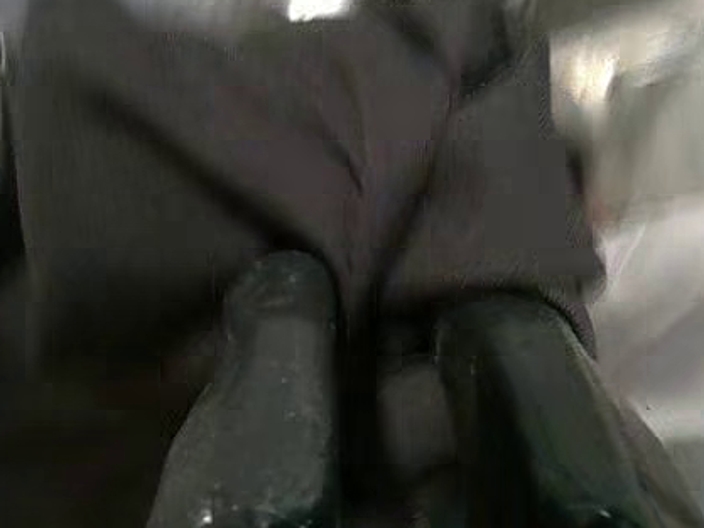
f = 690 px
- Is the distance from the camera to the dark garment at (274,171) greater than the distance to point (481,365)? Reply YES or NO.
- YES
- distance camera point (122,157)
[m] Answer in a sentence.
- Relative to the camera, point (122,157) sits at a depth of 0.101 m.
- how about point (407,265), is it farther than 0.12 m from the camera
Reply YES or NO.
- NO
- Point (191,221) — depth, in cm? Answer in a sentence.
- From the viewpoint of this photo, point (191,221) is 9.7 cm away.
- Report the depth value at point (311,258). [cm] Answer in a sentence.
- The z-distance from the camera to point (311,258) is 8.7 cm.
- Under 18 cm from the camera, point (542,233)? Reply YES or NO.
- YES
